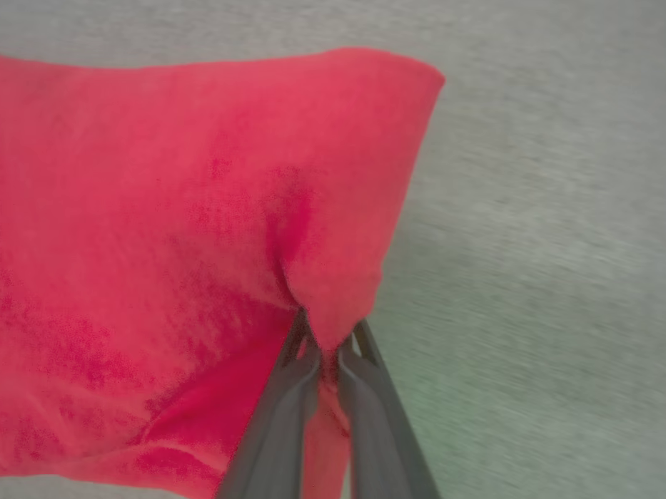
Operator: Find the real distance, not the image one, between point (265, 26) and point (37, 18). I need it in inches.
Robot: ~5 in
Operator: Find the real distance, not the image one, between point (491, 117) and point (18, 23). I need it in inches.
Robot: ~10 in
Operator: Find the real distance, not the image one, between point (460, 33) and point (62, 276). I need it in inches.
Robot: ~9 in
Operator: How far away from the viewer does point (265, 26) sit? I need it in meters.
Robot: ~0.17 m
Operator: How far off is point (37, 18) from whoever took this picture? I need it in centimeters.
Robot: ~18 cm
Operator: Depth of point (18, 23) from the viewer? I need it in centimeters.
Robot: ~18 cm
